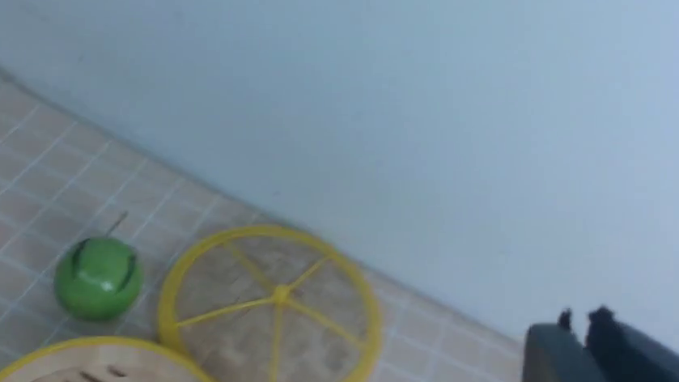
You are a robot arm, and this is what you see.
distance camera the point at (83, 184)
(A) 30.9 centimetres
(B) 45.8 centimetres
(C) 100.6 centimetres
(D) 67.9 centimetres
D

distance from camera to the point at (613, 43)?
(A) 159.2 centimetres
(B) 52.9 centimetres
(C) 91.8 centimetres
B

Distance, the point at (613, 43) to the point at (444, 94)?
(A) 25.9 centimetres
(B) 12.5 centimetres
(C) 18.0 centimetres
B

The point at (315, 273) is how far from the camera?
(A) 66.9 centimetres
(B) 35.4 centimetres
A

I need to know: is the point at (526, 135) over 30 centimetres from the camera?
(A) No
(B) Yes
B

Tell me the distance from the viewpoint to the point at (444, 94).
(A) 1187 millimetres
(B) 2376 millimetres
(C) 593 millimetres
C

